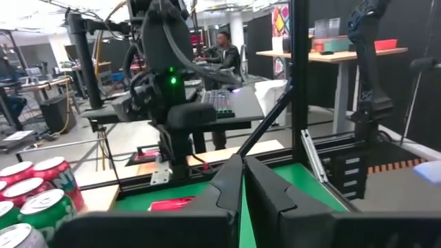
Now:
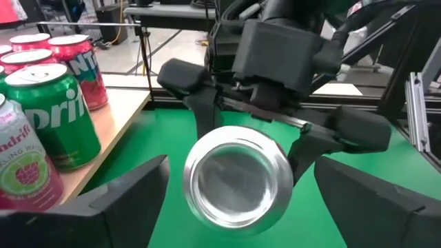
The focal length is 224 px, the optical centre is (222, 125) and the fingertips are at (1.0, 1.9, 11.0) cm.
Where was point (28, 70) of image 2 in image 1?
[37, 200]
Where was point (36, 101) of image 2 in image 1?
[45, 221]
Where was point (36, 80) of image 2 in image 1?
[44, 206]
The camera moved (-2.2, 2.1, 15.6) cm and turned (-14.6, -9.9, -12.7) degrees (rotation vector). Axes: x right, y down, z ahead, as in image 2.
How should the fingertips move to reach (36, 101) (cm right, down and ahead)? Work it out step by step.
In image 1: (45, 221)
Lens distortion: small
With the camera's turn undone = (45, 221) rotated by (14.6, 9.9, 12.7) degrees = (99, 122)
Disparity in x = 99 - 36 = 63 px
Pixels from centre = 99 - 222 = -123 px
Depth = (focal length × move right - pixels from centre × move ahead) / disparity = (224 × (-2.2) - (-123) × 15.6) / 63 = (-492.8 - (-1918.8)) / 63 = 1426 / 63 = 22.6 cm
Right of the camera ≈ -19.0 cm
Down from the camera ≈ -2.5 cm
Offset = (right, down, depth) - fingertips = (-19.0, -2.5, 22.6) - (1.0, 1.9, 11.0) = (-20.0, -4.4, 11.6) cm
Between the fingers? no
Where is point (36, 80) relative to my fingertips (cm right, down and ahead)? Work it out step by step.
In image 1: (44, 206)
Lens distortion: small
With the camera's turn undone = (44, 206) rotated by (14.6, 9.9, 12.7) degrees = (99, 110)
Disparity in x = 99 - 36 = 63 px
Pixels from centre = 99 - 222 = -123 px
Depth = (focal length × move right - pixels from centre × move ahead) / disparity = (224 × (-2.2) - (-123) × 15.6) / 63 = (-492.8 - (-1918.8)) / 63 = 1426 / 63 = 22.6 cm
Right of the camera ≈ -19.1 cm
Down from the camera ≈ -4.7 cm
Offset = (right, down, depth) - fingertips = (-19.1, -4.7, 22.6) - (1.0, 1.9, 11.0) = (-20.1, -6.6, 11.6) cm
Between the fingers? no
